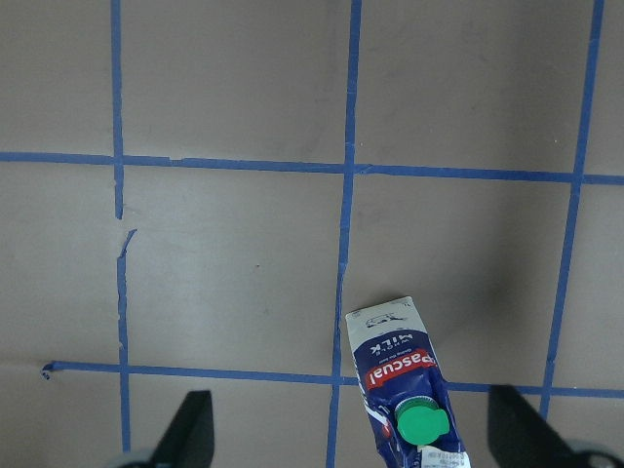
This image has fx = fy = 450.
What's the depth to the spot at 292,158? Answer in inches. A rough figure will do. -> 19 in, roughly.
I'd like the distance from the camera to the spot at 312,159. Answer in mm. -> The camera is 472 mm from the spot at 312,159.
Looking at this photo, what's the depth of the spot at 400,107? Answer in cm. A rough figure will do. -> Close to 46 cm.
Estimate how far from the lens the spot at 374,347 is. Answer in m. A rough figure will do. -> Its depth is about 0.37 m.
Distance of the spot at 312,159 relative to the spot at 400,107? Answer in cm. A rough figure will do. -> Looks like 10 cm.
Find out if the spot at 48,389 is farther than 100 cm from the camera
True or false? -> False
